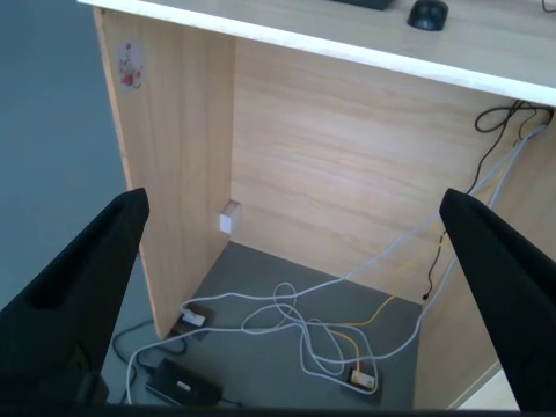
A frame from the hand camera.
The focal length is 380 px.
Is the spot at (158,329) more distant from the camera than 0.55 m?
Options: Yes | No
Yes
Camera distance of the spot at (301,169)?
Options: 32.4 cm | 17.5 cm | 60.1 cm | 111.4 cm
111.4 cm
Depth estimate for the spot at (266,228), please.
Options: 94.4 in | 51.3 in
51.3 in
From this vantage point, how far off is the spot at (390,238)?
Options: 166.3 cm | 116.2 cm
116.2 cm
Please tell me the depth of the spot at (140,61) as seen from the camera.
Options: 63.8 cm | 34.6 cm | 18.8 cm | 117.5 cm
63.8 cm
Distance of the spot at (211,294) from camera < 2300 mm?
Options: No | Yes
Yes
